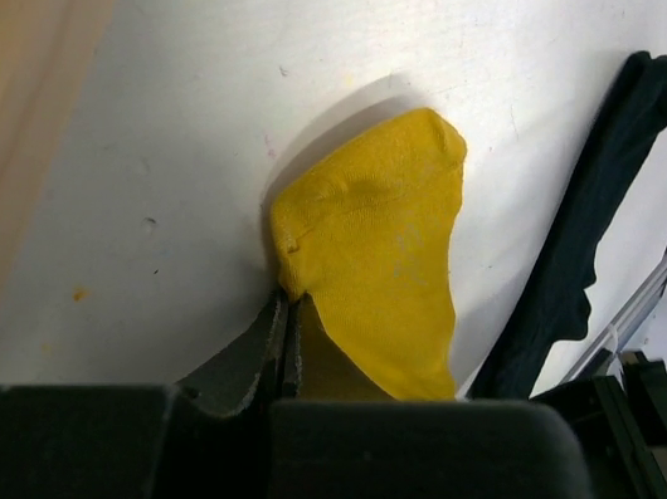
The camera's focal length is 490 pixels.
[request] From the camera, how far is the spot at (280, 191) (centimeters)?
[reply] approximately 13.5 centimeters
[request] From the camera, how far is the spot at (287, 469) (centimeters)?
[reply] approximately 3.1 centimeters
[request] From the camera, how far is the spot at (638, 1) (centimeters)?
[reply] approximately 25.5 centimeters
